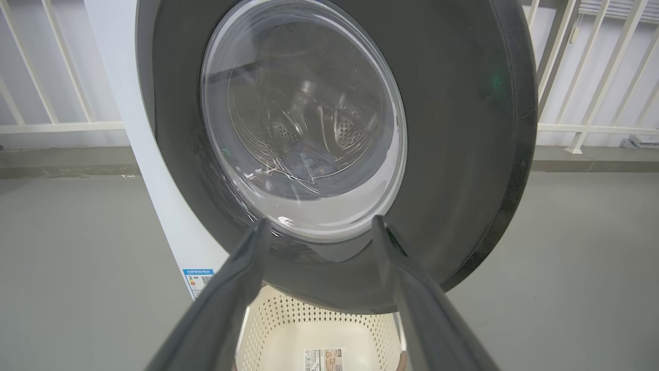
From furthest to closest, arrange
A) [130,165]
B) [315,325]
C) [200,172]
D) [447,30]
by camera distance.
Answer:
1. [130,165]
2. [315,325]
3. [200,172]
4. [447,30]

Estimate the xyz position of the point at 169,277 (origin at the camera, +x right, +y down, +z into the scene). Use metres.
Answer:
(-0.436, 0.261, 0.665)

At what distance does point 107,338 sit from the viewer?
515mm

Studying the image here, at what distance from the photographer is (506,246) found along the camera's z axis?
78.4cm

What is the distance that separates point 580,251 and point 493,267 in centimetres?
33.3

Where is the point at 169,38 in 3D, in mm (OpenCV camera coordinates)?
(-195, -175, 294)

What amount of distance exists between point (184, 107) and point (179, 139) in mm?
49

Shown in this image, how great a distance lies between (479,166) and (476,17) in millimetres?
100

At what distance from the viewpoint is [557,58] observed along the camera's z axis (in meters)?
1.150

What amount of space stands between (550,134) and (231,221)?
176.5 cm

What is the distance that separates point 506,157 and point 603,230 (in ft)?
3.689

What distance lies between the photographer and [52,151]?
3.806 feet

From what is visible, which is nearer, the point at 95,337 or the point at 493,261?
the point at 95,337

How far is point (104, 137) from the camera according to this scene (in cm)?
115.2

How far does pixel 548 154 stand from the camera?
1361 millimetres

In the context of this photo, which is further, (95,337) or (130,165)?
(130,165)

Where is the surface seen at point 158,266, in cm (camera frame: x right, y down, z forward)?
(-49.0, 24.3, 70.1)

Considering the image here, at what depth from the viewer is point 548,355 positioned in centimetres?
48.8

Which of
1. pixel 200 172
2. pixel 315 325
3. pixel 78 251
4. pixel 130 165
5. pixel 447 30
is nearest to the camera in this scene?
pixel 447 30

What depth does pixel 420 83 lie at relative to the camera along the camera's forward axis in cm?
19.3

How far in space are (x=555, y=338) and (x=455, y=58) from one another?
0.688 m

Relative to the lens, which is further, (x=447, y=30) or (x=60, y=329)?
(x=60, y=329)

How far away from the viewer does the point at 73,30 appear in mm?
888
